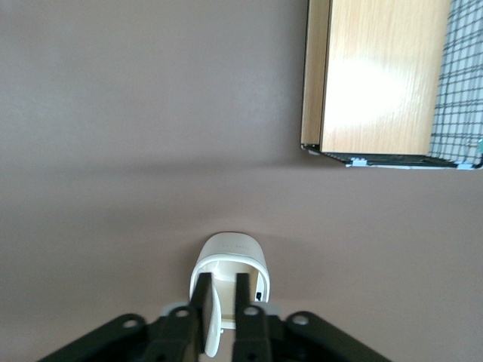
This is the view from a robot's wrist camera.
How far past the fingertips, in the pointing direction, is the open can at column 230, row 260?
roughly 0.305 meters
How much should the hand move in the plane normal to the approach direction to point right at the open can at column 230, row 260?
left: 0.015 meters / down: 0.115 meters
